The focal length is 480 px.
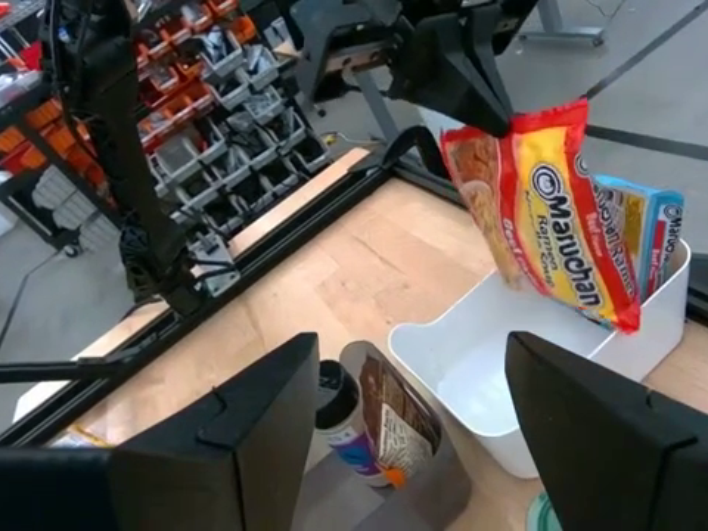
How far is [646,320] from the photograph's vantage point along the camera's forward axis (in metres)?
0.31

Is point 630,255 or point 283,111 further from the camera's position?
point 283,111

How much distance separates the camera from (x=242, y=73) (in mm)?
2138

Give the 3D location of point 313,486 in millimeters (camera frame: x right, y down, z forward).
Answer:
(-35, 194, 418)

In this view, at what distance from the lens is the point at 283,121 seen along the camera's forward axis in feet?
7.68

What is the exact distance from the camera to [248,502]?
62 millimetres

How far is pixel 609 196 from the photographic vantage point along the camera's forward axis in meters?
0.32

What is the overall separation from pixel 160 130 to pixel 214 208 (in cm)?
42.3

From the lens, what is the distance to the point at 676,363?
0.34 meters

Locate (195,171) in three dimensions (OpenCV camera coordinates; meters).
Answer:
(-0.730, -0.432, 2.216)

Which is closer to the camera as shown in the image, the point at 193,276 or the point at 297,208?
the point at 193,276

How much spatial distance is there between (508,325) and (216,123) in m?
2.09

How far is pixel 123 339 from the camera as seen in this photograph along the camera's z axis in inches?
30.49

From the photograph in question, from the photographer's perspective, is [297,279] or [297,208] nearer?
[297,279]

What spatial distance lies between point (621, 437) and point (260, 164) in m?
2.35

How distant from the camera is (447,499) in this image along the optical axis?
12.60 inches

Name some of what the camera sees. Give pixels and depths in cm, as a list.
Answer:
- yellow-and-red ramen packet (550, 207): 27.8 cm

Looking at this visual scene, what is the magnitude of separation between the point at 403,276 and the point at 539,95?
2.37m
